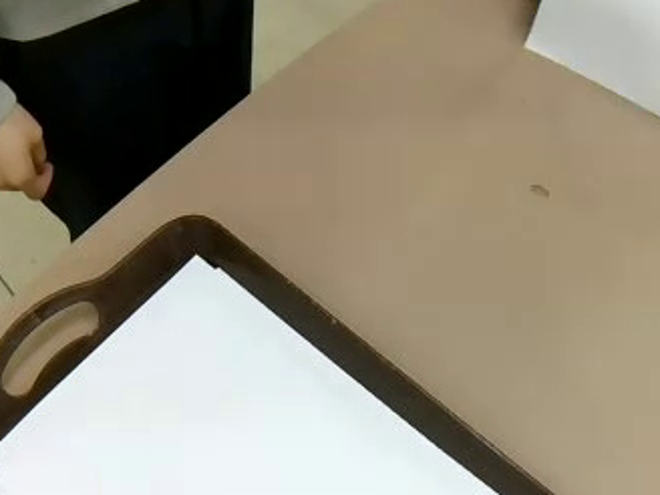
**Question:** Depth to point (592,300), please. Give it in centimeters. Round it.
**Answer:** The depth is 53 centimeters.

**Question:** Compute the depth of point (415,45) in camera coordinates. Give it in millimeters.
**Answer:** Depth: 653 millimeters.

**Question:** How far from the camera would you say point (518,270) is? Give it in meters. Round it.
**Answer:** 0.54 meters, roughly.

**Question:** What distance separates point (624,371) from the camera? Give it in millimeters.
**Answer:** Roughly 497 millimeters from the viewpoint.

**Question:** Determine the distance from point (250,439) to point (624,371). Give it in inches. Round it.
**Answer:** About 11 inches apart.

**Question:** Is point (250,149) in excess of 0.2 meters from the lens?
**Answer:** yes

